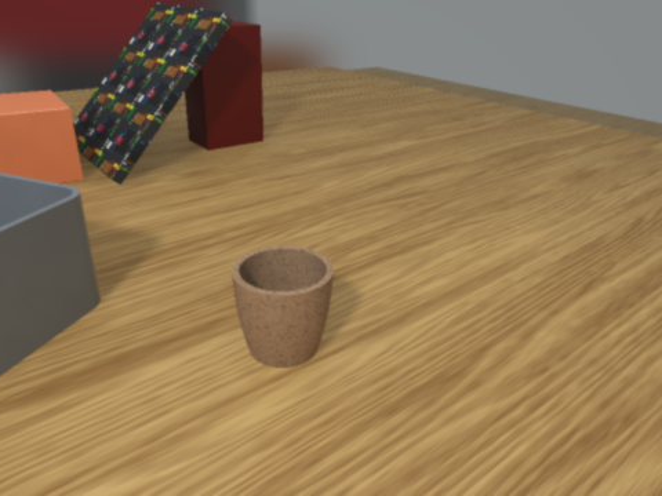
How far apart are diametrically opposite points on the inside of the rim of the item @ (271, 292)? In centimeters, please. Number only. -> 4.0
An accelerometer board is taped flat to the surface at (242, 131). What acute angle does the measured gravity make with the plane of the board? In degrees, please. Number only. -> 0
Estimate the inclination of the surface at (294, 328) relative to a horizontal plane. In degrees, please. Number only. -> 83
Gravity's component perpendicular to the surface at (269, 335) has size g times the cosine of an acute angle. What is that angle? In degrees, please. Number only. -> 82
